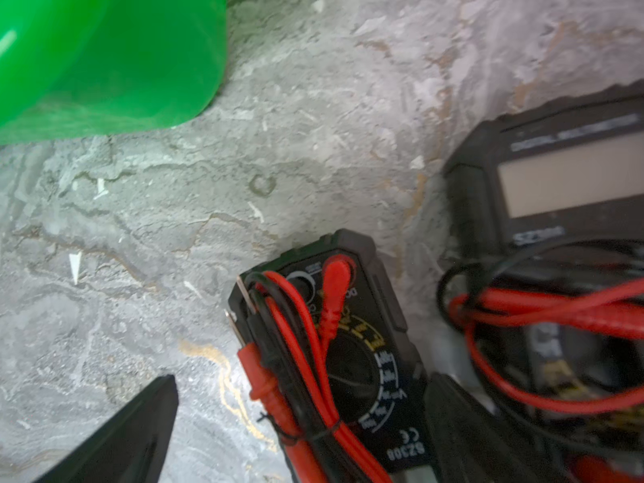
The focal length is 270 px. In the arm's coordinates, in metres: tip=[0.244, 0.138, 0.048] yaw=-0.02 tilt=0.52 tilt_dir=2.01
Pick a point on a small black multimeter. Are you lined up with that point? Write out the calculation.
Small black multimeter: at (355, 390)
Spot straight below the gripper: (305, 392)
Gap right in the image: about 0.017 m
Gap up in the image: about -0.001 m
Image right, in the arm's axes = (cos(yaw), sin(yaw)) = (cos(-0.02), sin(-0.02)) = (1.000, -0.020)
Image up, in the arm's axes = (-sin(yaw), cos(yaw)) = (0.020, 1.000)
Move = gap right * image right + gap up * image up = 0.017 * (1.000, -0.020) + (-0.001) * (0.020, 1.000) = (0.017, -0.001) m
New position = tip + move = (0.244, 0.138) + (0.017, -0.001) = (0.261, 0.137) m
Length of the move = sqrt(0.017^2 + (-0.001)^2) = 0.017 m
Lined up (within 0.02 m)? 0.017 < 0.02, so yes
